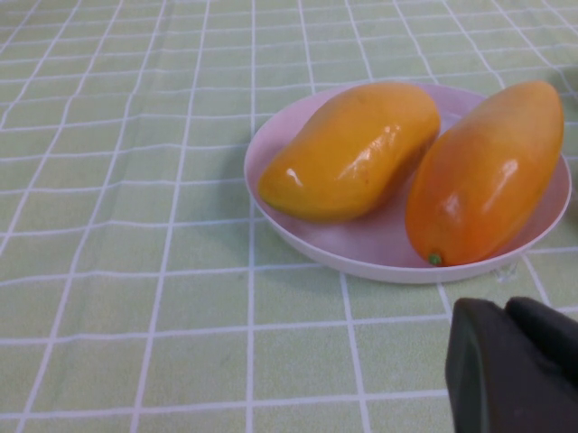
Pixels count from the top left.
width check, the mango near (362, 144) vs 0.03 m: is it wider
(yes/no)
yes

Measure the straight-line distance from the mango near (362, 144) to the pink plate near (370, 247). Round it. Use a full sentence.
A straight line from the mango near (362, 144) to the pink plate near (370, 247) would be 0.05 m long.

